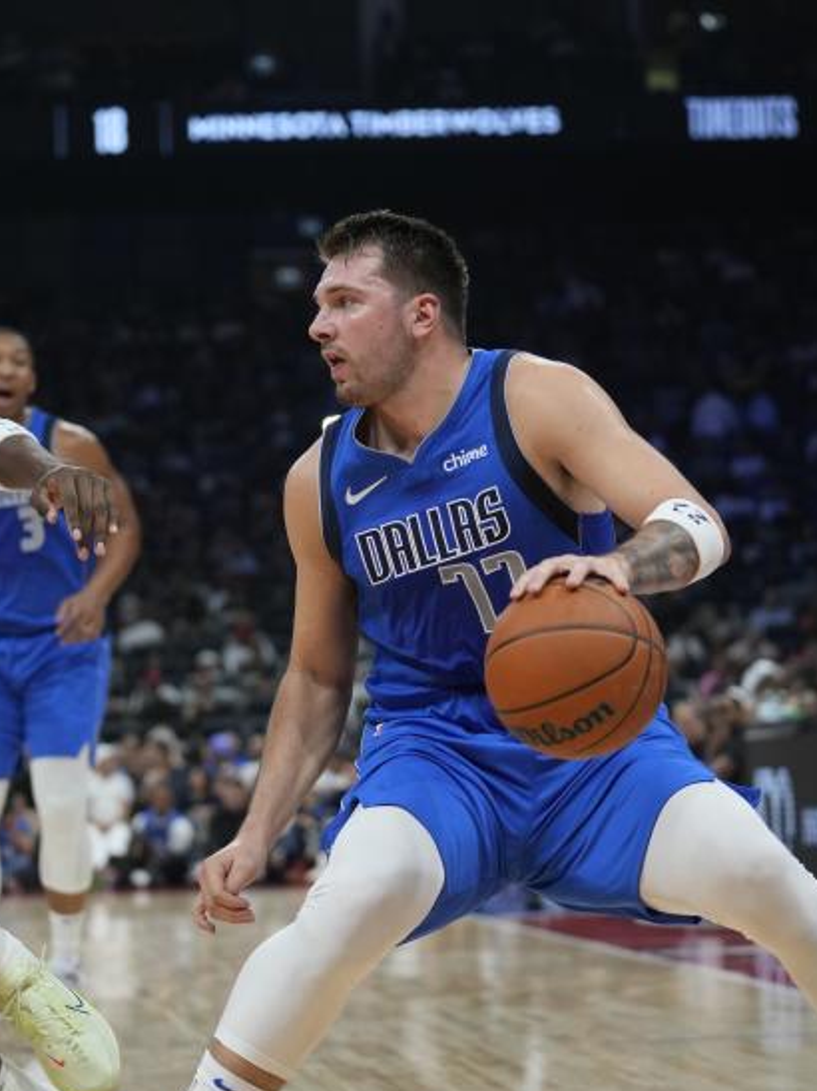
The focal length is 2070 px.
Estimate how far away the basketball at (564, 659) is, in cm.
323.4
